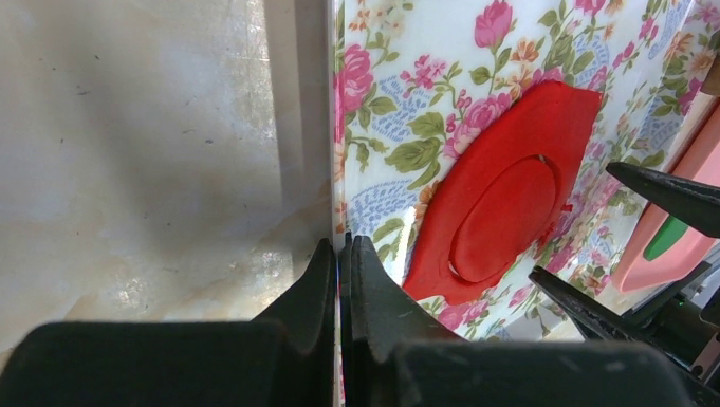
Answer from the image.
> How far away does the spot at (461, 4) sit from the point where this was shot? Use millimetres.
127mm
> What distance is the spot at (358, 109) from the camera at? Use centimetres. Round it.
13cm
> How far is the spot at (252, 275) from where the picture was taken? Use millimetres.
141mm
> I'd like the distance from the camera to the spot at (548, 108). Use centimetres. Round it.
17cm
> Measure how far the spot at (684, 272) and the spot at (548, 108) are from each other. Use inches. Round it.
17in
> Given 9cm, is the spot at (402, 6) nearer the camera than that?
no
